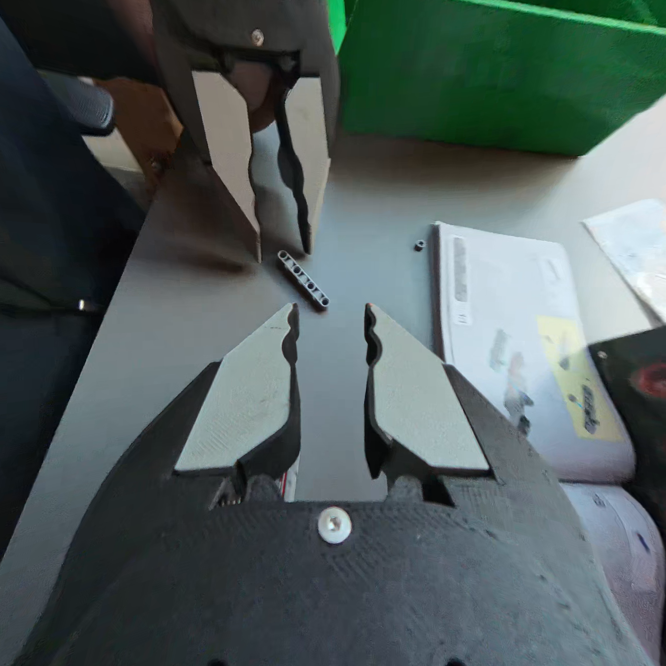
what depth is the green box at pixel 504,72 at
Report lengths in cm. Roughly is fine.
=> Close to 21 cm.
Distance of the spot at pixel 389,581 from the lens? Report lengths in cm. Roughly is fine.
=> 4 cm or so.
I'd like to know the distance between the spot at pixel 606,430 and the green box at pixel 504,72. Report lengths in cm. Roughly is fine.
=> Around 27 cm.
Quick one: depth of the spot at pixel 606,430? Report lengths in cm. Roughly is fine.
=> Roughly 19 cm from the viewpoint.
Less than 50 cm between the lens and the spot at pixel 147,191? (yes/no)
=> No
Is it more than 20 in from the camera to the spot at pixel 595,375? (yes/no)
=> No
